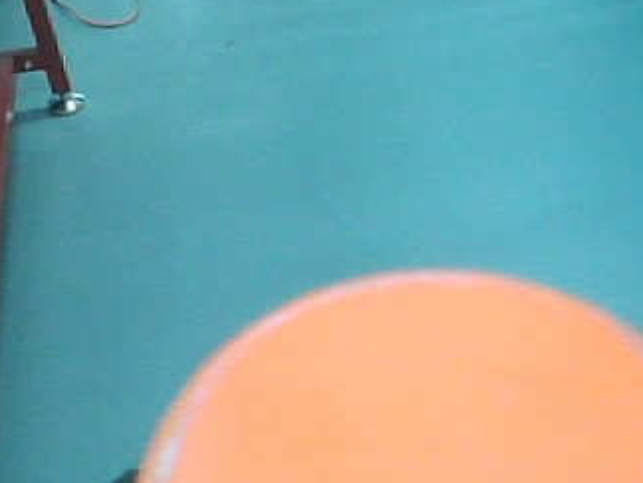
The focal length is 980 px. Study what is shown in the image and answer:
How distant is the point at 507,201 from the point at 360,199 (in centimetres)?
27.6

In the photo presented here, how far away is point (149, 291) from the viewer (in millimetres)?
1712

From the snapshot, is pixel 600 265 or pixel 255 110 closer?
pixel 600 265

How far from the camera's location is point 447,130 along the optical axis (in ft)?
6.632

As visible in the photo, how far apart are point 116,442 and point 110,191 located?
61.9cm

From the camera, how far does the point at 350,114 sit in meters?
2.090

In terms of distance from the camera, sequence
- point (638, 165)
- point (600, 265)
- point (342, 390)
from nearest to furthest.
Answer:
point (342, 390) → point (600, 265) → point (638, 165)

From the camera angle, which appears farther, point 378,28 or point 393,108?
point 378,28

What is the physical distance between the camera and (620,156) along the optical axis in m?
1.907

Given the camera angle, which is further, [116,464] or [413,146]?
[413,146]

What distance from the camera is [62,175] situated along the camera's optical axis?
1.999 m

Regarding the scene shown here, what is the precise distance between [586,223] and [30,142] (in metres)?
1.130

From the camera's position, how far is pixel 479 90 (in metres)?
2.131

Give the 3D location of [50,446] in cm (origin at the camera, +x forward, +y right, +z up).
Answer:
(147.3, -38.3, -29.3)

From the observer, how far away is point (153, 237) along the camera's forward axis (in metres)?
1.825

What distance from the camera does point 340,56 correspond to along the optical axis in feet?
7.499

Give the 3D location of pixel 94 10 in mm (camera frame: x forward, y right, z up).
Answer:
(2539, -553, 569)

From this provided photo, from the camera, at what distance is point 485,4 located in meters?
2.434

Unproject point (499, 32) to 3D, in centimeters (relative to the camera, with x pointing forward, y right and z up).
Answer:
(231.8, 42.1, 49.4)

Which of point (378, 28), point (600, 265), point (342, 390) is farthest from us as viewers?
point (378, 28)

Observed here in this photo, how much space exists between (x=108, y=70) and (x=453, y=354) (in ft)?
7.530

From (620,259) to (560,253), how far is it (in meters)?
0.102

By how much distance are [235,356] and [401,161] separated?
1858 mm
